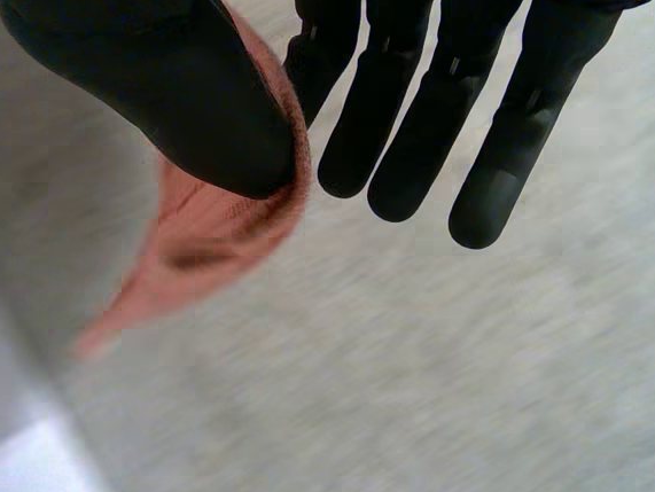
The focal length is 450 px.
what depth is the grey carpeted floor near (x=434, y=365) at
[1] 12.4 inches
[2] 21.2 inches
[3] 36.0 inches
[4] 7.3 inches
2
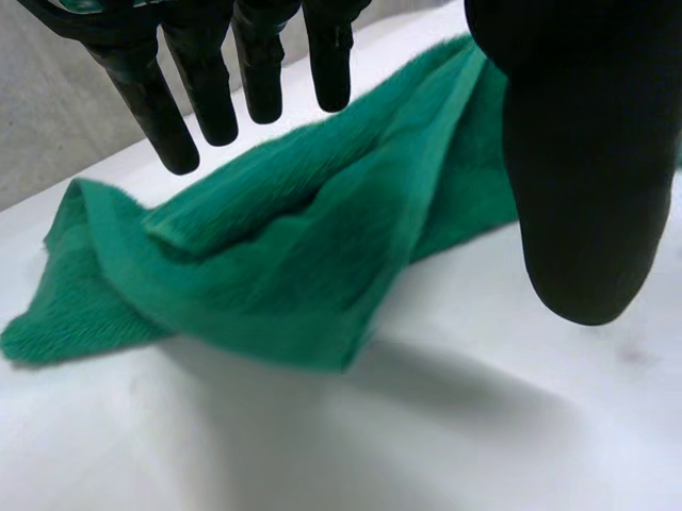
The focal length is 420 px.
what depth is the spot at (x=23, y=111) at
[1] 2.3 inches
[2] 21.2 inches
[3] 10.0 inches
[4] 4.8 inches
2
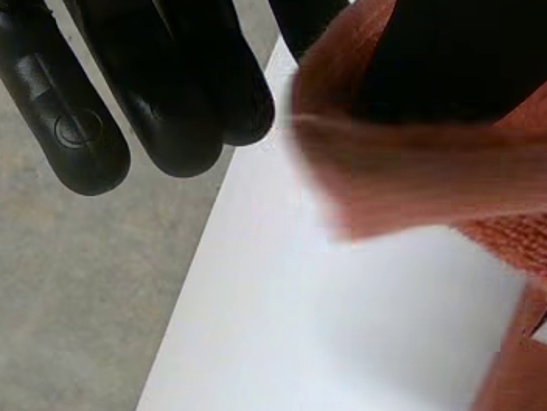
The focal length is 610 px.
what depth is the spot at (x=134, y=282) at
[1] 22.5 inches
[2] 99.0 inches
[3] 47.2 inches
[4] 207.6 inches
1
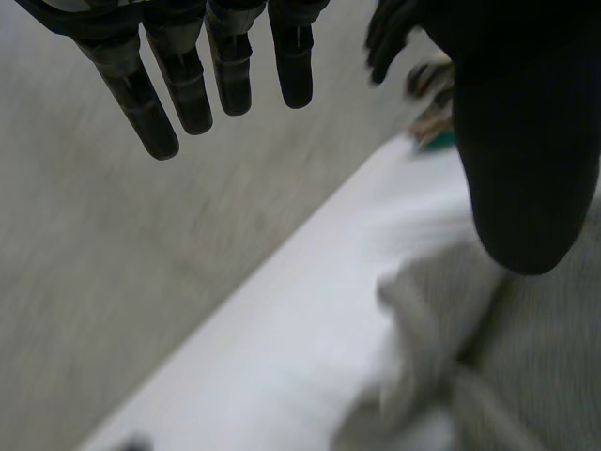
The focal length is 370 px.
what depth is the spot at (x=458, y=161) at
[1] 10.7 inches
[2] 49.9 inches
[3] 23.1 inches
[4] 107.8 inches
3
